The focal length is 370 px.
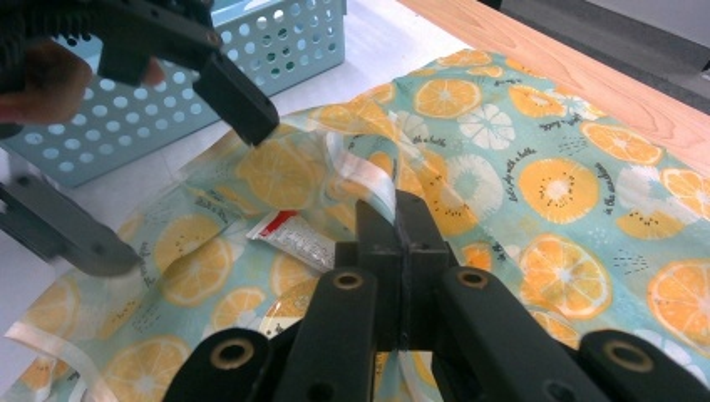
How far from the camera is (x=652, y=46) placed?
4.264 feet

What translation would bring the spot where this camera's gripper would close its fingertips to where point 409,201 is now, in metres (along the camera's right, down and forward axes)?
(0.009, -0.006, 0.005)

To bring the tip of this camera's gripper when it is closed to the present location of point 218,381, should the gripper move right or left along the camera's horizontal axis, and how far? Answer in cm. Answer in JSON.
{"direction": "left", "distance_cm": 2.8}

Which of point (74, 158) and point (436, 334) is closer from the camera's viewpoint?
point (436, 334)

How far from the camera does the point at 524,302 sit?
0.674 feet

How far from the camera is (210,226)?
0.789ft

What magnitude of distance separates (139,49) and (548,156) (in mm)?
242

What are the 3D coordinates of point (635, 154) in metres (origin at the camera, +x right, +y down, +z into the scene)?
(0.183, -0.030, 0.235)

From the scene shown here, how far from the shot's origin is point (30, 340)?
181 mm

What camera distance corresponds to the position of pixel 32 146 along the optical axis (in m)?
0.248

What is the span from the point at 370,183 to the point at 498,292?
6.0 cm

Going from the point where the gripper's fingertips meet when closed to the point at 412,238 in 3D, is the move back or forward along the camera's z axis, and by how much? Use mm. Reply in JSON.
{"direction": "back", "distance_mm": 26}

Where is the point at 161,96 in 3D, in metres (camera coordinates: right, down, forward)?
(-0.146, -0.079, 0.274)

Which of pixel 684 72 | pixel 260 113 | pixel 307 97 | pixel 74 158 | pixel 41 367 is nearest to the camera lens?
pixel 260 113

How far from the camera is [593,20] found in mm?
1416

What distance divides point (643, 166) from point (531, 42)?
0.694ft

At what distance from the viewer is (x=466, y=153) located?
0.247 meters

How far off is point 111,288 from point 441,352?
0.211 m

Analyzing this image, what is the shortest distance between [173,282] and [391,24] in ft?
1.077

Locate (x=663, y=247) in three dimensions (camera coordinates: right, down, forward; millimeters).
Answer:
(178, 27, 208)

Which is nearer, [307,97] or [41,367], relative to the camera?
[41,367]

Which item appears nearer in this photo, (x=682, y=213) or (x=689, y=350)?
(x=689, y=350)

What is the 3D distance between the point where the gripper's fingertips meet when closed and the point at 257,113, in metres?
0.088

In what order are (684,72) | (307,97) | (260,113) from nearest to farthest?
(260,113) → (307,97) → (684,72)

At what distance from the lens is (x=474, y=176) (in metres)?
0.240

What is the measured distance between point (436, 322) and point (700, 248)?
214 mm

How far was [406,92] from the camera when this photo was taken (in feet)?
0.981
